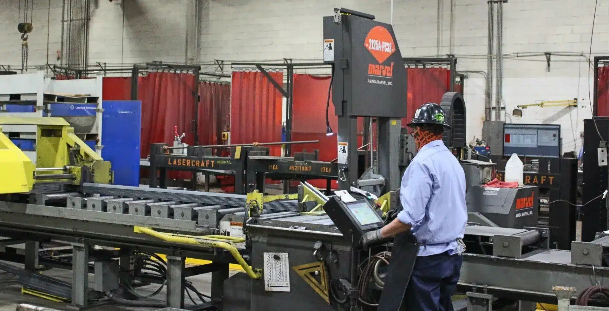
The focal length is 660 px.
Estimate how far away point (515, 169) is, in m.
5.199
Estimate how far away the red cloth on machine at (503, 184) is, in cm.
483.2
